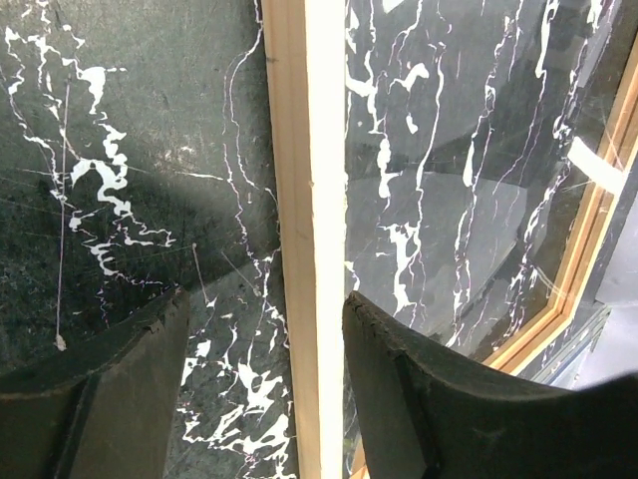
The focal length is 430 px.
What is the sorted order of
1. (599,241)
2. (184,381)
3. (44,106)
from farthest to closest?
(599,241) → (184,381) → (44,106)

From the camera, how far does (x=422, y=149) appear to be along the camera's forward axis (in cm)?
20.8

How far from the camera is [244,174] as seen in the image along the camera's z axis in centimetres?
14.4

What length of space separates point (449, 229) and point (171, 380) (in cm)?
18.4

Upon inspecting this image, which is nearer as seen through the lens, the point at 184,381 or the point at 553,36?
the point at 184,381

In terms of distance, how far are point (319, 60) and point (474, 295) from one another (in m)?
0.24

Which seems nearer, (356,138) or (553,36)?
(356,138)

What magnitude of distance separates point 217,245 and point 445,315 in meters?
0.20

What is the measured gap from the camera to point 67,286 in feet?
0.38

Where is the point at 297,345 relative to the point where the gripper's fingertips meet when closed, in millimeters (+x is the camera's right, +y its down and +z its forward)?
(9, 28, 45)

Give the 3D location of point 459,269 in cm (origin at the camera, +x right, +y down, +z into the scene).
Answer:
(8.8, 1.9, 28.6)

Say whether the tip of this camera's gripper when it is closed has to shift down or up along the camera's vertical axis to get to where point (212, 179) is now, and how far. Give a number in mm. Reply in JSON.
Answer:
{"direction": "up", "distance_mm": 39}

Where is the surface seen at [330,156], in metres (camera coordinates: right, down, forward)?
(0.003, -0.027, 0.143)

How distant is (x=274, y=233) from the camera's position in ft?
0.54

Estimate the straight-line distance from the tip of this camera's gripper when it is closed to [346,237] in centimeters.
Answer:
5.9

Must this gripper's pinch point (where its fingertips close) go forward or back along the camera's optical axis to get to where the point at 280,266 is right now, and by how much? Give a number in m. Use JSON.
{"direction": "forward", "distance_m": 0.026}

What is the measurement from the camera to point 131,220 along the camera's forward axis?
0.12 metres

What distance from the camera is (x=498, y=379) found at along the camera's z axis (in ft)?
0.25

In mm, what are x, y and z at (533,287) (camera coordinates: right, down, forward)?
(189, 43, 404)

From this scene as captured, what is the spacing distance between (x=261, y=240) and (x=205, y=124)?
1.98 inches

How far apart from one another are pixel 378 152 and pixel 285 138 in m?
0.06

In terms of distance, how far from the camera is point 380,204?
0.20 m

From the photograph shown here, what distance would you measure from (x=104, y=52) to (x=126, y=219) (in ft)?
0.15

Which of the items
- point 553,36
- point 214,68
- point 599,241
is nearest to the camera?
point 214,68

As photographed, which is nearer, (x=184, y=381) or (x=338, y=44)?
(x=338, y=44)

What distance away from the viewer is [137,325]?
3.94 inches

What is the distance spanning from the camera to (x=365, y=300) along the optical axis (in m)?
0.13
